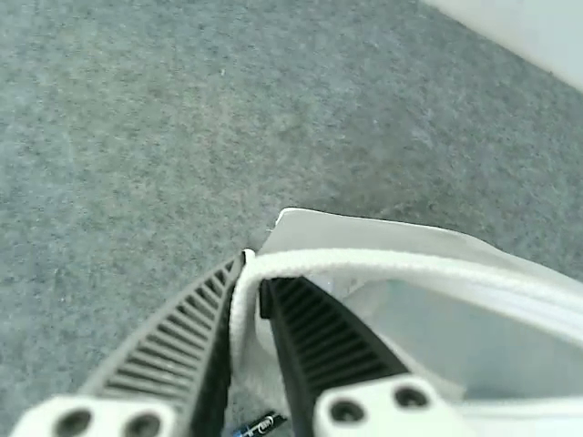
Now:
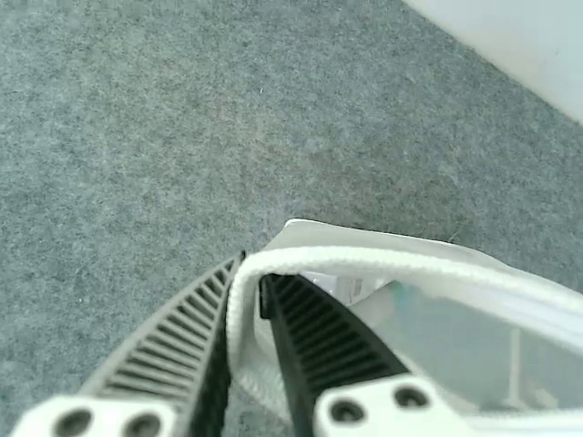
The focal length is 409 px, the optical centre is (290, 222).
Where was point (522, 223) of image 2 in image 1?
[502, 181]
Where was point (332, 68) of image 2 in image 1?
[293, 42]
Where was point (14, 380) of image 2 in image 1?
[5, 383]
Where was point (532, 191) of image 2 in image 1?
[509, 148]
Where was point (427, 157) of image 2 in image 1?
[399, 123]
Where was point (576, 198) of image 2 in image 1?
[554, 150]
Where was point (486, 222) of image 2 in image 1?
[464, 183]
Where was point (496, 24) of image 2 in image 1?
out of view
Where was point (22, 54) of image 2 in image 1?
out of view
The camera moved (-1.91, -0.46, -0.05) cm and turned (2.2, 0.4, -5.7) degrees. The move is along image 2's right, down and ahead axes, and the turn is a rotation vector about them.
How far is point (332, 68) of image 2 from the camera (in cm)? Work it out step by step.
Match in image 1: (293, 42)
Lens distortion: small
Corrected for the turn = (293, 42) rotated by (-2.2, -0.4, 5.7) degrees = (307, 61)
Parallax in x = 307 - 332 = -25 px
Pixels from centre = 307 - 290 = 17 px
Depth = (focal length × move right - pixels from centre × move ahead) / parallax = (409 × (-1.91) - 17 × (-0.05)) / (-25) = (-781.19 - (-0.85)) / (-25) = -780.34 / (-25) = 31.2 cm
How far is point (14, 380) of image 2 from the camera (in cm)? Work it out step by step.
Match in image 1: (5, 383)
Lens distortion: small
Corrected for the turn = (5, 383) rotated by (-2.2, -0.4, 5.7) degrees = (-19, 372)
Parallax in x = -19 - 14 = -33 px
Pixels from centre = -19 - 290 = -309 px
Depth = (focal length × move right - pixels from centre × move ahead) / parallax = (409 × (-1.91) - (-309) × (-0.05)) / (-33) = (-781.19 - 15.45) / (-33) = -796.64 / (-33) = 24.1 cm
